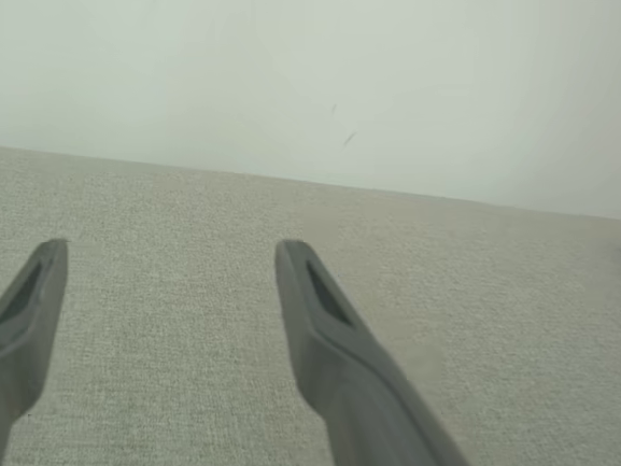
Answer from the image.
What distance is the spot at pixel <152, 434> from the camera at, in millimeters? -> approx. 212 mm
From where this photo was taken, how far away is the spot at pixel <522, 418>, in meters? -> approx. 0.300 m
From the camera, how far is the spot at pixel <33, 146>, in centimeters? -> approx. 54.5 cm
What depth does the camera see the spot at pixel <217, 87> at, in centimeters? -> approx. 58.5 cm
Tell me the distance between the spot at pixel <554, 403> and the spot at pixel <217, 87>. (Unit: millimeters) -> approx. 430 mm
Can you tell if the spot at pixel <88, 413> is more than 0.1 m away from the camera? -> yes
